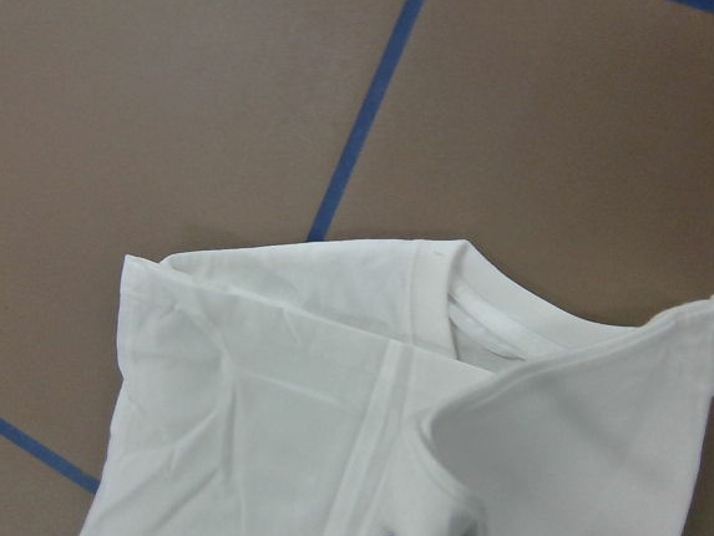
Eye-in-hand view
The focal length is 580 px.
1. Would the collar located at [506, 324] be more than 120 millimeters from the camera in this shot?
yes
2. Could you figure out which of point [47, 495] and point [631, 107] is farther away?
point [47, 495]
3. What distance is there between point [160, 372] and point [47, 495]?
119 millimeters
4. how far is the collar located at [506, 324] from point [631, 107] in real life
127 millimeters
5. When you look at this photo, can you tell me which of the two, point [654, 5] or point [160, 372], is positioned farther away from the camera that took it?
point [160, 372]
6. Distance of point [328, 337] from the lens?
326 millimeters
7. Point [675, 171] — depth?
281 millimeters
